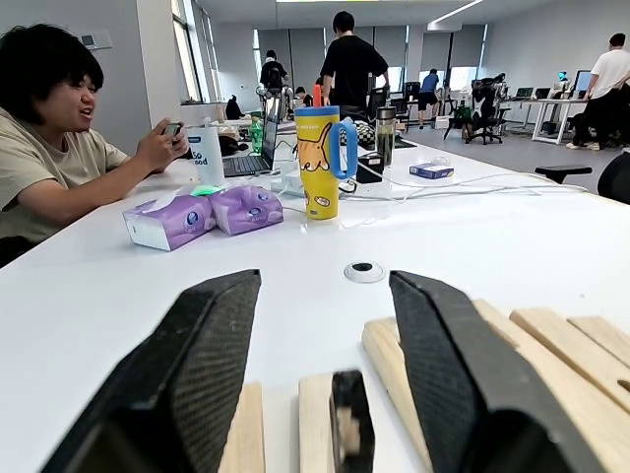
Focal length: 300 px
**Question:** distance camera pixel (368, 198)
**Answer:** The camera is 28.6 inches from pixel (368, 198).

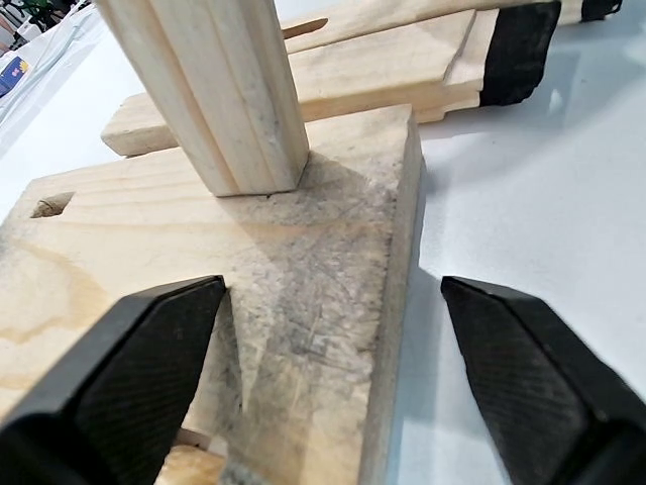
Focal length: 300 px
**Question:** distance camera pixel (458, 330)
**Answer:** The camera is 3.4 inches from pixel (458, 330).

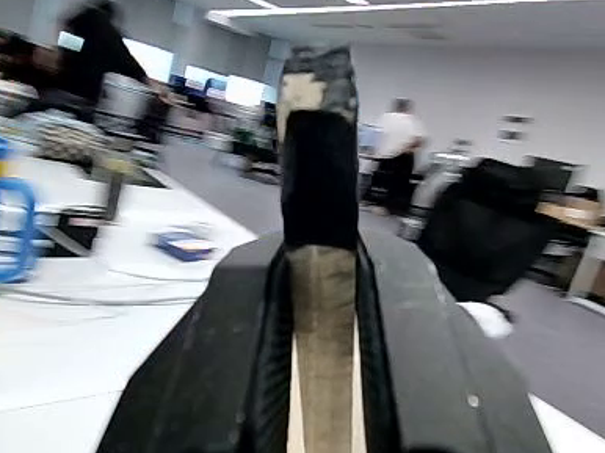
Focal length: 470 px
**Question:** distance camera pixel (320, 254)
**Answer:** The camera is 3.2 inches from pixel (320, 254).

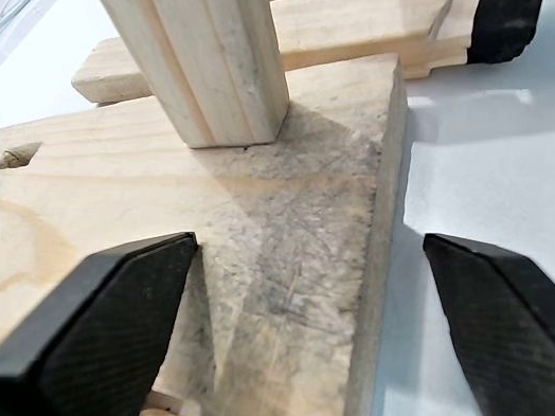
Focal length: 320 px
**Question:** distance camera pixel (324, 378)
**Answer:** The camera is 2.6 inches from pixel (324, 378).

